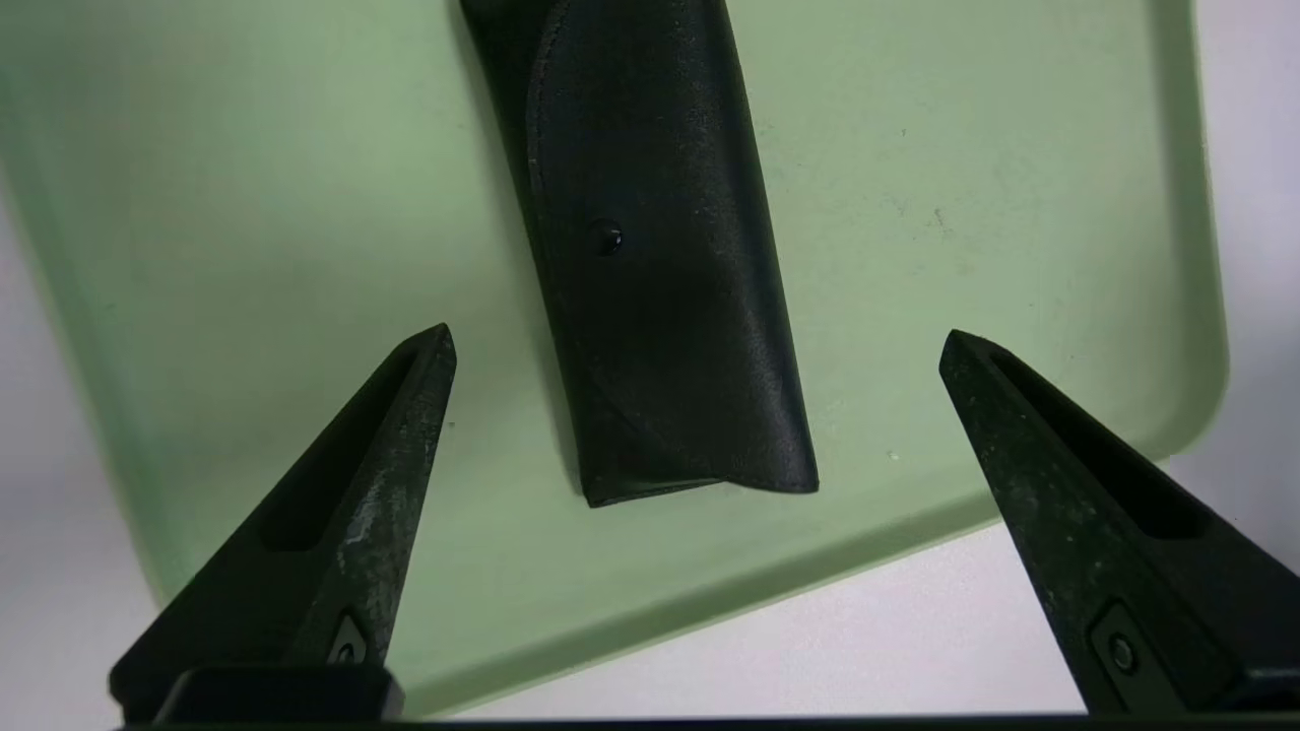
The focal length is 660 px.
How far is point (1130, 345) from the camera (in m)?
0.26
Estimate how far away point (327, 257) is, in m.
0.19
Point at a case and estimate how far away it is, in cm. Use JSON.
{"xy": [660, 255], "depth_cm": 18.1}
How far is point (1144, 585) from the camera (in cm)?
7.3
